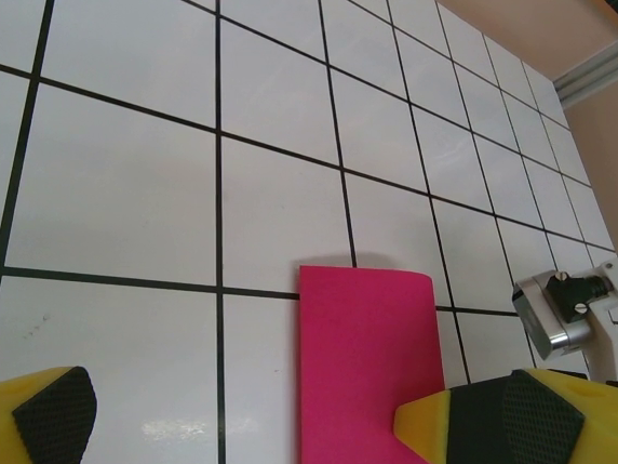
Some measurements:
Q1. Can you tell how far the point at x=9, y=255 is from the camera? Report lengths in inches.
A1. ~6.8 in

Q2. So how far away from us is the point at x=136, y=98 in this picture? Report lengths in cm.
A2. ~23.6 cm

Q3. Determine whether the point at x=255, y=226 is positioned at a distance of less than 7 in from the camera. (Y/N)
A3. N

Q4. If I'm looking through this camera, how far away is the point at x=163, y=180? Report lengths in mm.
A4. ~229 mm

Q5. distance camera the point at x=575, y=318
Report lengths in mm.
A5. ~226 mm

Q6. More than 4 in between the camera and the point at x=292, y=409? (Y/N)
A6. Y

